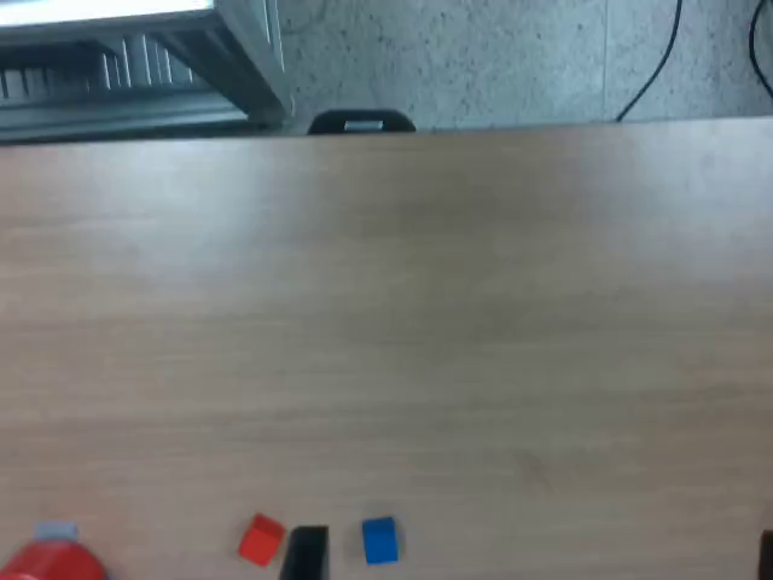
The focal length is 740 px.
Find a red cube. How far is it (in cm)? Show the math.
Position in the image: (261, 540)
Opposite edges: (245, 532), (278, 548)
Apparent span = √((278 - 245)² + (548 - 532)²) = 37 px
Actual span ≈ 2.8 cm
Distance from the camera = focal length · actual span / apparent span = 740 · 2.8 / 37 = 56.0 cm
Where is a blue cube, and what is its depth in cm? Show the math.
Position in the image: (379, 532)
Opposite edges: (363, 543), (397, 539)
Apparent span = √((397 - 363)² + (543 - 539)²) = 34 px
Actual span ≈ 2.6 cm
Distance from the camera = focal length · actual span / apparent span = 740 · 2.6 / 34 = 56.6 cm
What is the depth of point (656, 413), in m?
0.59
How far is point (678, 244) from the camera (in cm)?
57.8
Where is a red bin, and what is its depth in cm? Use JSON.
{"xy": [44, 558], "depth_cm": 54.2}
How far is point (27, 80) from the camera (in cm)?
107.4
